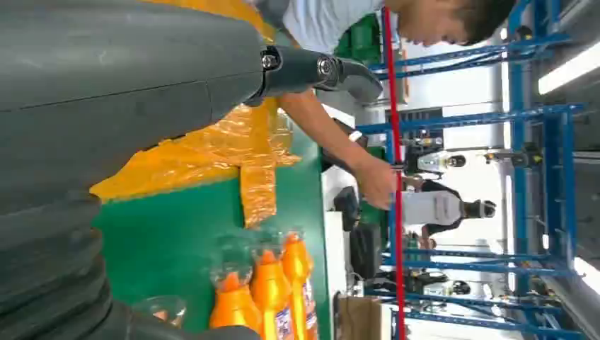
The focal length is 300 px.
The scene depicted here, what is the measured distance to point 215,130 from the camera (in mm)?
460

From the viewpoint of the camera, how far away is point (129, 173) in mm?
327

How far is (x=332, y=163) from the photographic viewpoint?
3.026 ft
